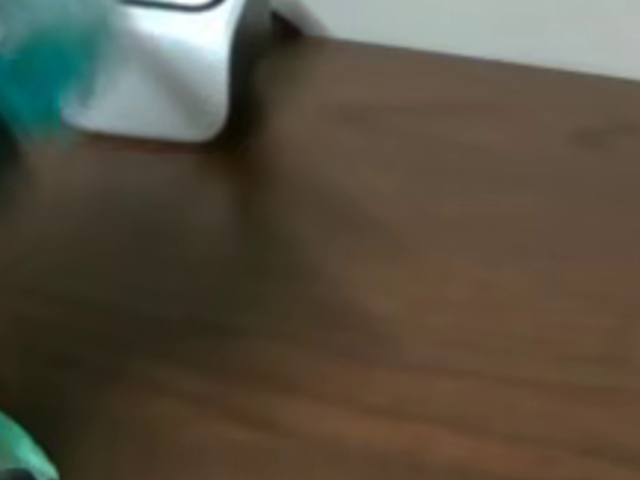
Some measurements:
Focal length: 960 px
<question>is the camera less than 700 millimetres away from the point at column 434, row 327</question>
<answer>Yes</answer>
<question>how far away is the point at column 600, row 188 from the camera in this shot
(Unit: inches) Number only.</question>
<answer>18.6</answer>
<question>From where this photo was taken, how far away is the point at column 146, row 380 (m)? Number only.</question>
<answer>0.364</answer>
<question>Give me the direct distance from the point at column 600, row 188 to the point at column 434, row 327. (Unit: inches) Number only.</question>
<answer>5.7</answer>
